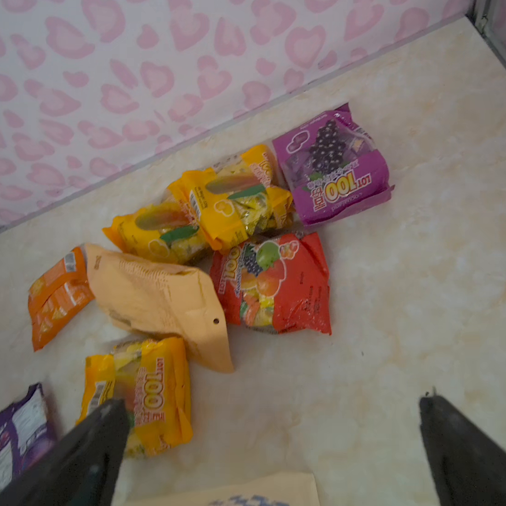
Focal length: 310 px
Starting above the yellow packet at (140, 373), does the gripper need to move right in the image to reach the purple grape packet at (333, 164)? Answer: yes
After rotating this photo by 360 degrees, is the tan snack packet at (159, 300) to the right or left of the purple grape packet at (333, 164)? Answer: left
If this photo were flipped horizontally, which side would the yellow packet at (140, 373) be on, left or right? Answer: right
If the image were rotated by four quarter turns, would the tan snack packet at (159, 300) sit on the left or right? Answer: left
